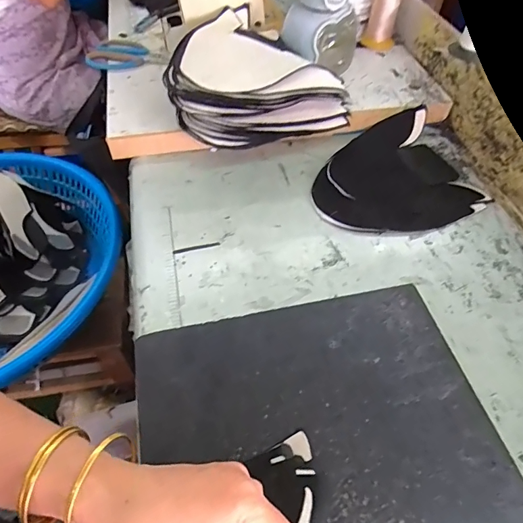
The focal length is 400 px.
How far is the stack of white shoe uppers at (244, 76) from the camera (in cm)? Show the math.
Opposite edges: (162, 80), (342, 80)
True span ≈ 26.4 cm
Span in pixels = 342 - 162 = 180 px
Distance from the camera = focal length · true span / span in pixels = 400 · 26.4 / 180 = 58.7 cm
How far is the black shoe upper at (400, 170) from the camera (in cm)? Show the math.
Opposite edges: (311, 196), (426, 113)
True span ≈ 20.3 cm
Span in pixels = √((426 - 311)² + (196 - 113)²) = 142 px
Distance from the camera = focal length · true span / span in pixels = 400 · 20.3 / 142 = 57.2 cm
